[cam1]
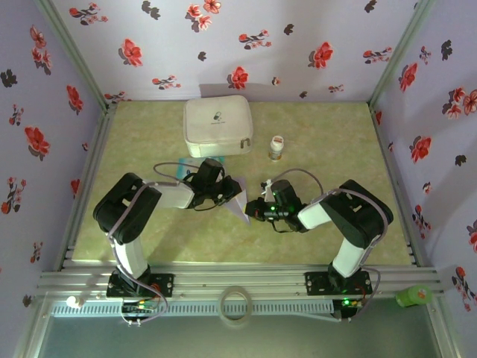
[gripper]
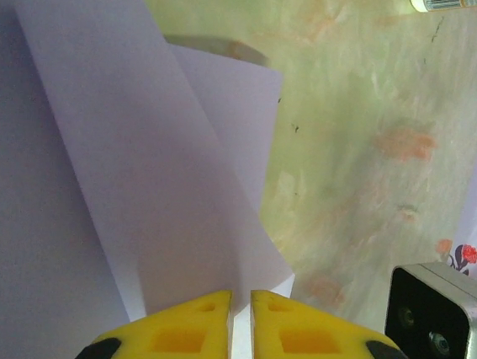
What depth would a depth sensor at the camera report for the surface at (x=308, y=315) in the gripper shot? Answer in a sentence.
By my estimate, the surface at (x=308, y=315) in the gripper shot is 0.073m from the camera.

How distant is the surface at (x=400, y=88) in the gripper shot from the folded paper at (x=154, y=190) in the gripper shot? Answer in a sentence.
The actual distance between the folded paper at (x=154, y=190) in the gripper shot and the surface at (x=400, y=88) in the gripper shot is close to 0.191m.

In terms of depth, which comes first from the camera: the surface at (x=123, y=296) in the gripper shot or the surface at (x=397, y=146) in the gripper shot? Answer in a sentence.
For the surface at (x=123, y=296) in the gripper shot versus the surface at (x=397, y=146) in the gripper shot, closer to the camera is the surface at (x=123, y=296) in the gripper shot.

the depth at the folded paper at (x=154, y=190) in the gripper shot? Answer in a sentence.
Looking through the camera, the folded paper at (x=154, y=190) in the gripper shot is about 0.072m away.

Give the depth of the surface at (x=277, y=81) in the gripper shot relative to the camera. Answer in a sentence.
The surface at (x=277, y=81) in the gripper shot lies at roughly 0.114m from the camera.

